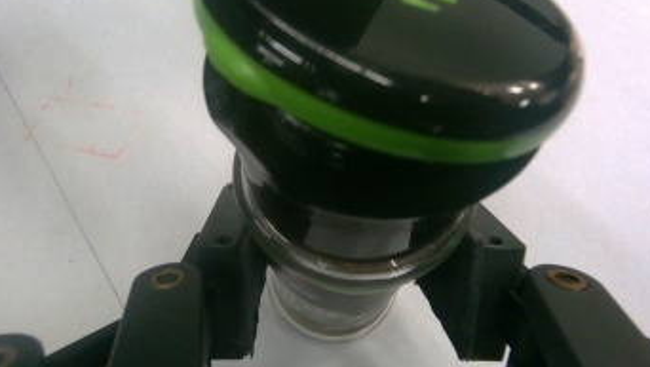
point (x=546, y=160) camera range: 16.5 centimeters
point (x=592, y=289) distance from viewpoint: 6.8 centimeters
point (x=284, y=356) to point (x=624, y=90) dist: 17.9 centimeters
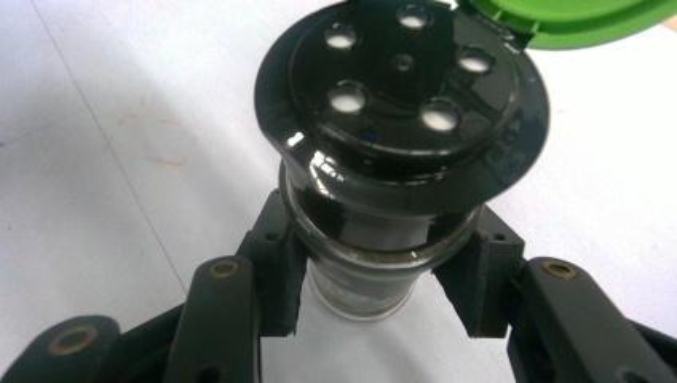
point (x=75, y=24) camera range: 20.7 centimeters
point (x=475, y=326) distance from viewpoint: 7.7 centimeters
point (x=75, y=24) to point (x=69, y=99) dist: 6.1 centimeters
